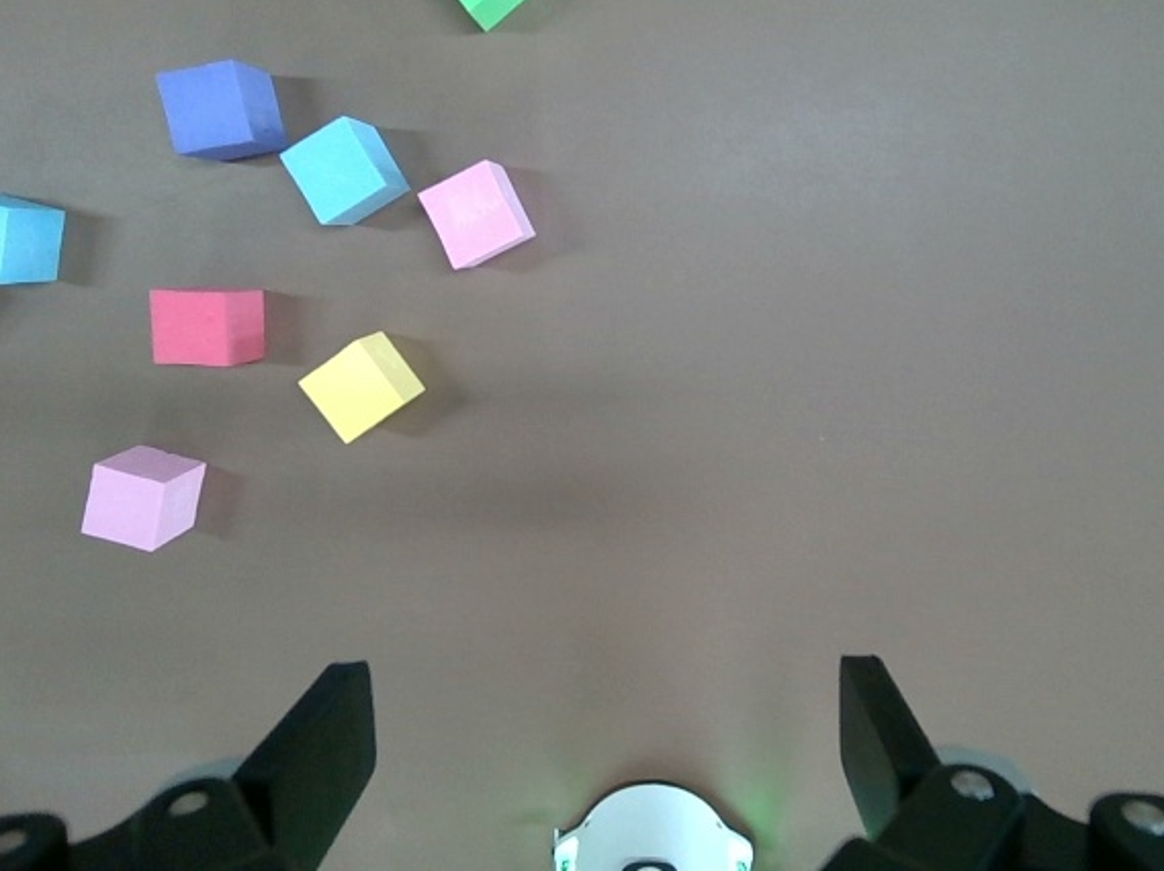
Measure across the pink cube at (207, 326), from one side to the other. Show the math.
Real size ≈ 5.8 cm
Edge pixels: (207, 291), (207, 364)
Apparent size = 364 - 291 = 73 px
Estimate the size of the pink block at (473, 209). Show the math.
Real size ≈ 6.7 cm
Edge pixels: (456, 174), (496, 254)
Apparent size = √((496 - 456)² + (254 - 174)²) = 89 px
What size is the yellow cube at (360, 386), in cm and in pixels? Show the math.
Real size ≈ 7.2 cm
Edge pixels: (324, 413), (399, 358)
Apparent size = √((399 - 324)² + (413 - 358)²) = 93 px
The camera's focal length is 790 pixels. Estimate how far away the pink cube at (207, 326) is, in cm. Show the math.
Depth = focal length · real size / apparent size = 790 · 5.8 / 73 = 62.8 cm
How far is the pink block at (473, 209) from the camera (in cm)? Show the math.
Depth = focal length · real size / apparent size = 790 · 6.7 / 89 = 59.5 cm
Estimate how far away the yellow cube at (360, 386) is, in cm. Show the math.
Depth = focal length · real size / apparent size = 790 · 7.2 / 93 = 61.2 cm
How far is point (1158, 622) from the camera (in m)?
0.717
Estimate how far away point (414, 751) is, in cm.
75.3
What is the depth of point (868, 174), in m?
0.650
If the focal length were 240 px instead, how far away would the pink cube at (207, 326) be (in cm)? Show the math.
Depth = focal length · real size / apparent size = 240 · 5.8 / 73 = 19.1 cm
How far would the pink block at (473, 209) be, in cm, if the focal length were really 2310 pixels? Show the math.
Depth = focal length · real size / apparent size = 2310 · 6.7 / 89 = 173.9 cm
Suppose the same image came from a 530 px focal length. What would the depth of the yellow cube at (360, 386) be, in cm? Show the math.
Depth = focal length · real size / apparent size = 530 · 7.2 / 93 = 41.0 cm
